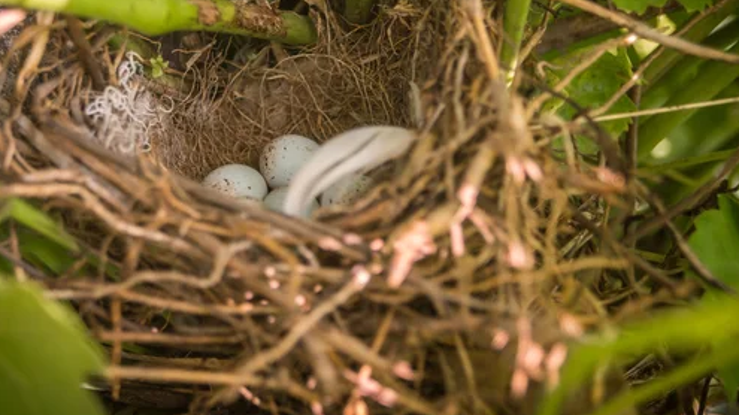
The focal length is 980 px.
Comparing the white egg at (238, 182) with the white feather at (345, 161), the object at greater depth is the white egg.
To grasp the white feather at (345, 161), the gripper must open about 0.011 m.
